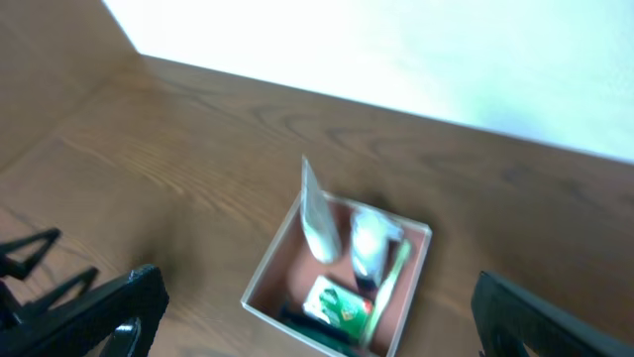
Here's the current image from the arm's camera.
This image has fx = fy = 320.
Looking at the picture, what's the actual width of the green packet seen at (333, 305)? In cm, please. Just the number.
5.2
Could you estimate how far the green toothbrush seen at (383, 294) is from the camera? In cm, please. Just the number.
46.2
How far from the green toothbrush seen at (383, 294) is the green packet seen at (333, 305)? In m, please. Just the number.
0.075
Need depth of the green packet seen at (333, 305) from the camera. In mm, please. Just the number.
452
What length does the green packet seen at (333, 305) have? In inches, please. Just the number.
3.5
